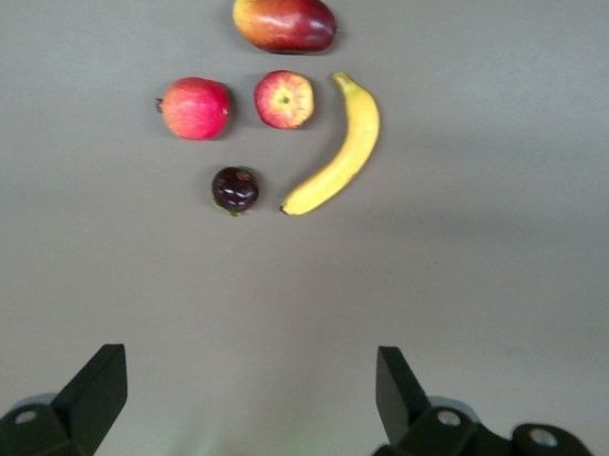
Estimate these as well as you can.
If this image were projected onto a thin translucent screen, which side of the banana would the small dark fruit located at (234, 185) seem to be on, right or left, to someone standing behind the screen?
=> right
Camera's view: is leftward or rightward the way to push the small dark fruit located at (234, 185) so it ends up touching the banana?
=> rightward
